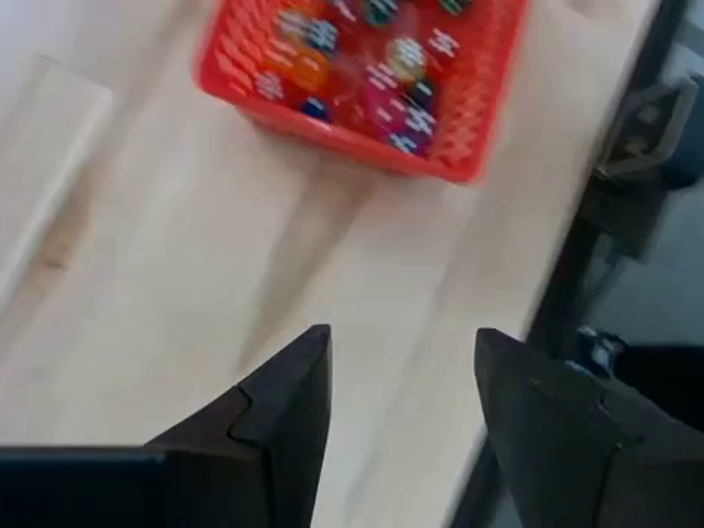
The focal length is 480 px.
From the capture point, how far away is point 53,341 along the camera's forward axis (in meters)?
0.211

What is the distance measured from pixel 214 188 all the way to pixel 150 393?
0.099m

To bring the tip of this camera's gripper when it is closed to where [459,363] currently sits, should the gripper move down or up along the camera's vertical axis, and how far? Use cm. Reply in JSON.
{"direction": "down", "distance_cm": 3.0}

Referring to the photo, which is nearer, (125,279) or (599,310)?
(125,279)

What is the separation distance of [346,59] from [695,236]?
1.387m

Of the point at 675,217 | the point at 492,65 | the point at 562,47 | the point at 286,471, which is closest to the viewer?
the point at 286,471

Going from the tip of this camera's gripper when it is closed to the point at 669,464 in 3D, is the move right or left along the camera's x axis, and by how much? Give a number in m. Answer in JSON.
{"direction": "right", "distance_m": 0.020}

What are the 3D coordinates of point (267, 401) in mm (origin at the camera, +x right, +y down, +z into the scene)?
(-12, 20, 70)

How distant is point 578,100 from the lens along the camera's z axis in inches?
10.29

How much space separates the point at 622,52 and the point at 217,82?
23.1 centimetres

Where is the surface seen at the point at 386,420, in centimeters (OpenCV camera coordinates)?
(1.7, 7.7, 23.2)

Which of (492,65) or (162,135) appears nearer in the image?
(492,65)

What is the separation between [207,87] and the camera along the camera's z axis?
0.170 m

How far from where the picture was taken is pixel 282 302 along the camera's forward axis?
0.748 ft

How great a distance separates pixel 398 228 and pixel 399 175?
27 mm

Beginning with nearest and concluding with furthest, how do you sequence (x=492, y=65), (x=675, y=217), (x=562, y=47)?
(x=492, y=65)
(x=562, y=47)
(x=675, y=217)

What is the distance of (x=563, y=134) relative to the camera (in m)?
0.258

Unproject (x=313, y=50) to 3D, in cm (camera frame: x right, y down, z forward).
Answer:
(-1.8, -10.0, 22.3)

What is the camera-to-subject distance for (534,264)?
250 millimetres

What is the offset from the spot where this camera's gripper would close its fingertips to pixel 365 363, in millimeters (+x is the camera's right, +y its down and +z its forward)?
(-5, 29, 123)

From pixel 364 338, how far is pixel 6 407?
0.529ft

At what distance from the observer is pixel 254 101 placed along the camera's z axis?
0.175m

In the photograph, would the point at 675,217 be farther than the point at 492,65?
Yes

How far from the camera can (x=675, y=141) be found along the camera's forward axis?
0.677 feet

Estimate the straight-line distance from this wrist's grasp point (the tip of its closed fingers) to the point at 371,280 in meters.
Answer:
0.127

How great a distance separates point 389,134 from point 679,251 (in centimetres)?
133.3

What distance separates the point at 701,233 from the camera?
126.2cm
